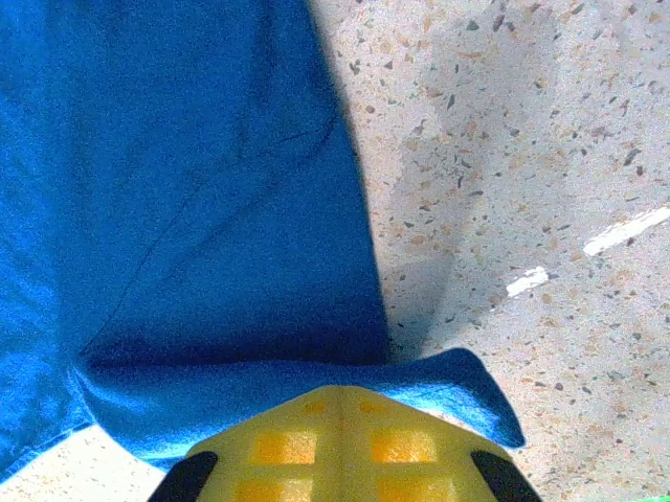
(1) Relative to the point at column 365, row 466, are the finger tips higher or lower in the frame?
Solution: higher
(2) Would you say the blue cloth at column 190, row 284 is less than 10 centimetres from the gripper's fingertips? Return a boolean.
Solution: true
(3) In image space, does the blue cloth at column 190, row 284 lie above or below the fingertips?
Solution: above
